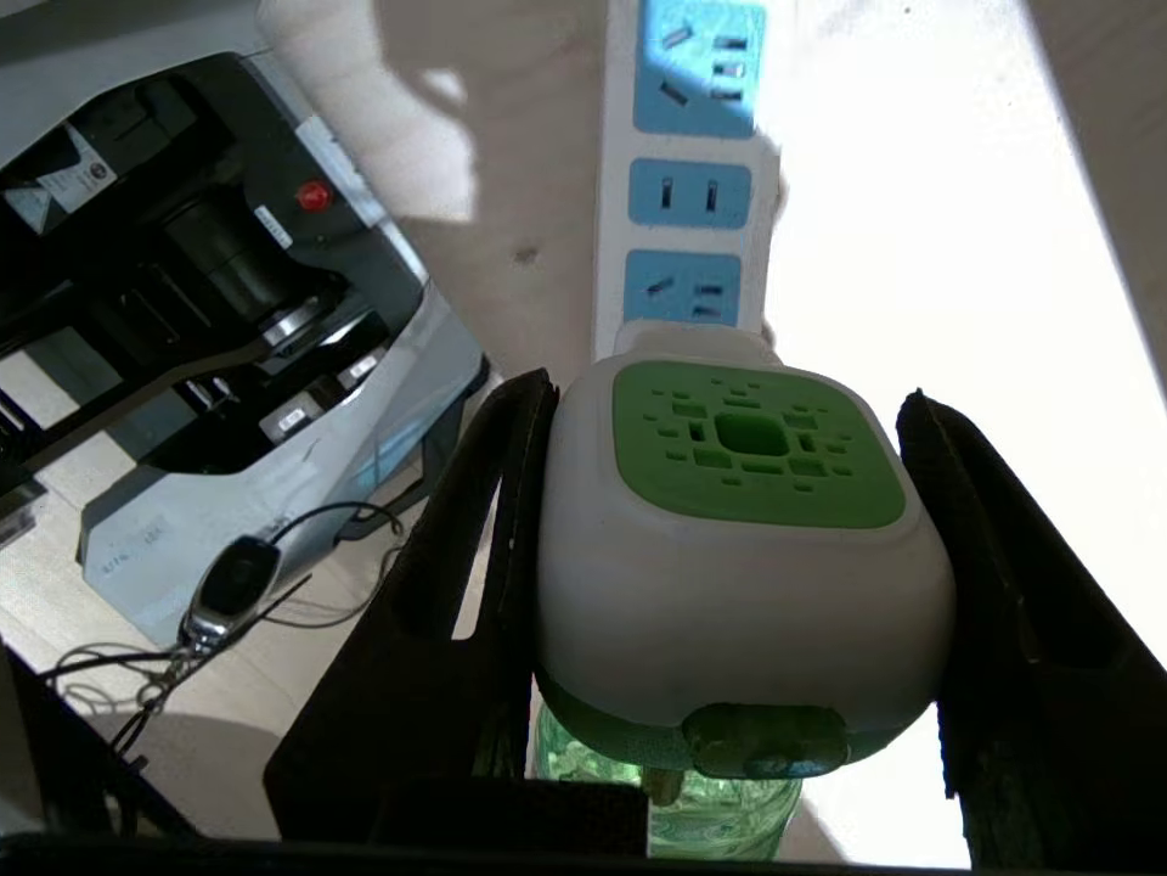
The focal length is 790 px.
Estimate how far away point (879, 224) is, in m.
0.27
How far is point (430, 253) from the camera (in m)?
0.26
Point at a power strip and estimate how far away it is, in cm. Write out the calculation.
Location: (692, 162)
Endpoints: (601, 175), (779, 184)
Size in pixels = sqrt((779 - 601)**2 + (184 - 175)**2) = 178 px
Actual size ~ 5.8 cm
Distance = focal length * actual size / size in pixels = 790 * 5.8 / 178 = 25.7 cm
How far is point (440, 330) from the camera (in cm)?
82.7
